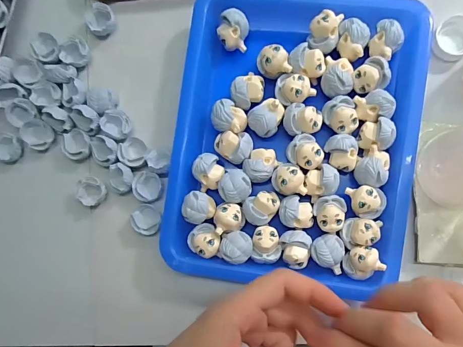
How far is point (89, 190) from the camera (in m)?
0.266
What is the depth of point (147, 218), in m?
0.260
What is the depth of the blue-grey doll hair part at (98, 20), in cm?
27.6
